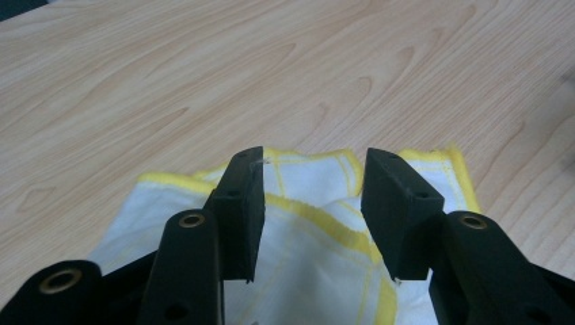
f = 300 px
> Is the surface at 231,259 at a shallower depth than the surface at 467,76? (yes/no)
Yes
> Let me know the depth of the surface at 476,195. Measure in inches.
Looks like 6.6 inches.
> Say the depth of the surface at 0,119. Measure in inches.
7.9 inches from the camera.
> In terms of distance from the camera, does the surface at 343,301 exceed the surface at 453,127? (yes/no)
No
